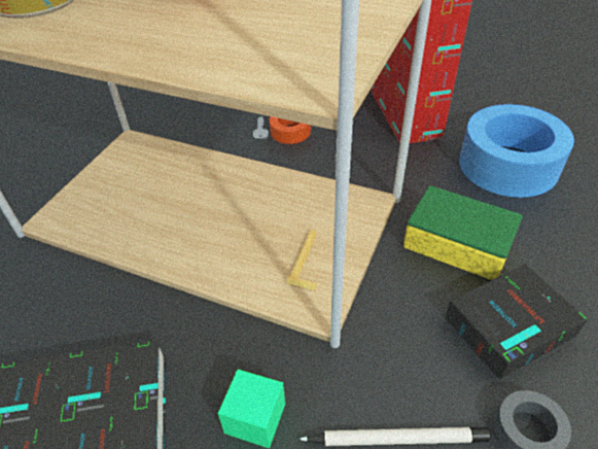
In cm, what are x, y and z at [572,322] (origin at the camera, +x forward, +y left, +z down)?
(44.5, -23.2, 8.4)

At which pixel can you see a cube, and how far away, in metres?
(252, 408), 0.386 metres

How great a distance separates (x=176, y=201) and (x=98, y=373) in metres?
0.232

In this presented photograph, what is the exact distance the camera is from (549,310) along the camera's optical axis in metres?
0.455

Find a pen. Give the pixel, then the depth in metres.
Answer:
[401,436], 0.397 metres

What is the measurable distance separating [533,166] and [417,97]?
15.4 centimetres

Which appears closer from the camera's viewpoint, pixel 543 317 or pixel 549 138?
pixel 543 317

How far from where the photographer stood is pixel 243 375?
40.5cm

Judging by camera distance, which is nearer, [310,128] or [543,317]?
[543,317]

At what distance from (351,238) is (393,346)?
0.426 ft

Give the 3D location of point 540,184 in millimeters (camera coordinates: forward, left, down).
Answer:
(587, -269, -44)

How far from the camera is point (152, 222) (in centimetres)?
57.2

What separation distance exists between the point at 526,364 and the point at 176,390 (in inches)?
11.86

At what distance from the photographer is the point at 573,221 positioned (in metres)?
0.567

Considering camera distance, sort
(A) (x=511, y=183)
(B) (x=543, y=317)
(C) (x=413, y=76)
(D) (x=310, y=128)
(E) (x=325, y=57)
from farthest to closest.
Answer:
(D) (x=310, y=128) → (A) (x=511, y=183) → (C) (x=413, y=76) → (B) (x=543, y=317) → (E) (x=325, y=57)

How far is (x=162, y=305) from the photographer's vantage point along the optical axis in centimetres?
50.2

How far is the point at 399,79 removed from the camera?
2.087ft

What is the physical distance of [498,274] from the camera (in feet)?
1.655

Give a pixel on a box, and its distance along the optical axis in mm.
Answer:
(514, 319), 449 mm

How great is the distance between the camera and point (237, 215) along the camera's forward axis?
577 mm
